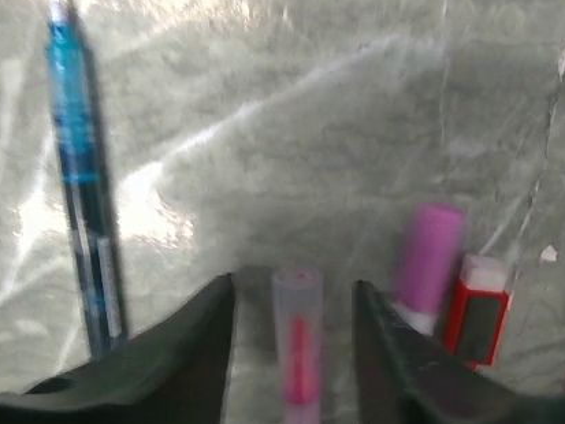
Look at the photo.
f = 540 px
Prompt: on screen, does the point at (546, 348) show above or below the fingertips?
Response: below

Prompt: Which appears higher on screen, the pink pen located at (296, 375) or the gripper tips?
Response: the gripper tips

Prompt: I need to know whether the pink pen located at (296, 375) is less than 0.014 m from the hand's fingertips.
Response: no

